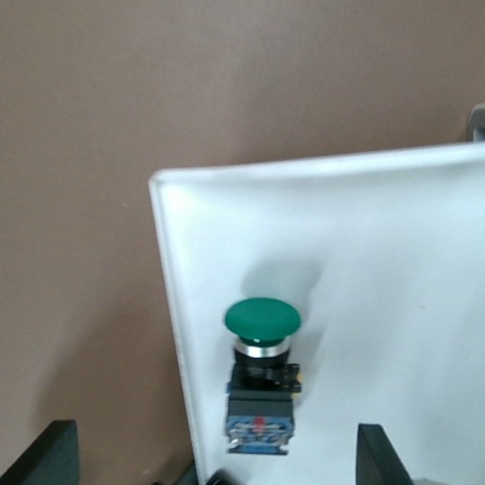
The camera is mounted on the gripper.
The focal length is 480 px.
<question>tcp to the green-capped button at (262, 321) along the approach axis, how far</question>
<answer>7.3 centimetres from the fingertips.</answer>
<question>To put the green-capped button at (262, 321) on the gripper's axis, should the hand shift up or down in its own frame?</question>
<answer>You'd move up.</answer>
